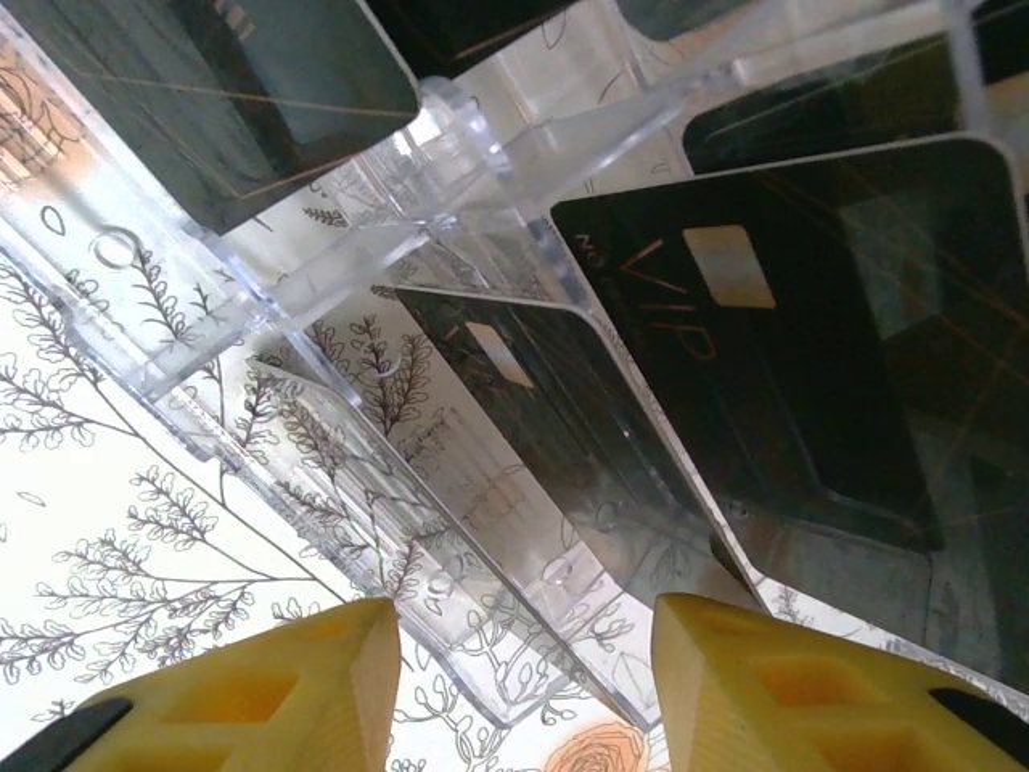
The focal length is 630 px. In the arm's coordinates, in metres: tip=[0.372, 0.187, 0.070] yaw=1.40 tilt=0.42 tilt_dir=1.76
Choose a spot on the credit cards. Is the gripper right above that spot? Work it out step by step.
Credit cards: pixel (804, 354)
Where the gripper would land: (427, 477)
Offset right in the picture ≈ 0.026 m
Offset up in the picture ≈ 0.043 m
Picture right, in the arm's axes = (cos(yaw), sin(yaw)) = (cos(1.40), sin(1.40)) = (0.170, 0.985)
Picture up, in the arm's axes = (-sin(yaw), cos(yaw)) = (-0.985, 0.170)
Move = offset right · picture right + offset up · picture up = 0.026 · (0.170, 0.985) + 0.043 · (-0.985, 0.170) = (-0.038, 0.033) m
New position = tip + move = (0.372, 0.187) + (-0.038, 0.033) = (0.334, 0.220) m
Length of the move = √((-0.038)² + 0.033²) = 0.050 m
Lined up (within 0.02 m)? 0.050 ≥ 0.02, so no
